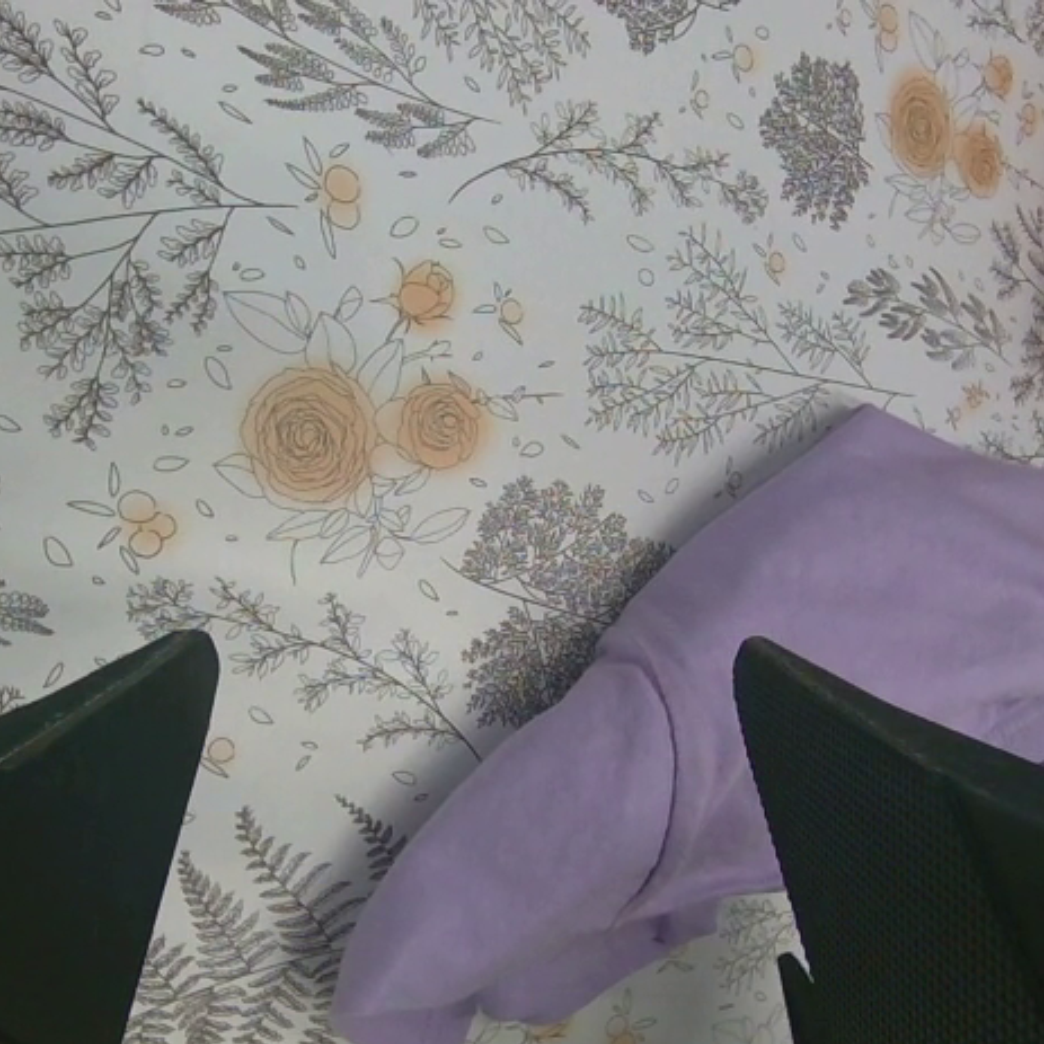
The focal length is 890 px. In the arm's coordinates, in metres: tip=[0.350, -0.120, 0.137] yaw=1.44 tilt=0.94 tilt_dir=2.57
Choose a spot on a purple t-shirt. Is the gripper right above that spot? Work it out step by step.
Purple t-shirt: pixel (981, 591)
Spot straight below the gripper: (268, 592)
Gap right in the image ~ 0.257 m
Gap up in the image ~ -0.009 m
Image right, in the arm's axes = (cos(yaw), sin(yaw)) = (cos(1.44), sin(1.44)) = (0.130, 0.991)
Image up, in the arm's axes = (-sin(yaw), cos(yaw)) = (-0.991, 0.130)
Move = gap right * image right + gap up * image up = 0.257 * (0.130, 0.991) + (-0.009) * (-0.991, 0.130) = (0.042, 0.254) m
Target = tip + move = (0.350, -0.120) + (0.042, 0.254) = (0.392, 0.134) m
Length of the move = sqrt(0.042**2 + 0.254**2) = 0.257 m
Lined up (within 0.02 m)? 0.257 >= 0.02, so no
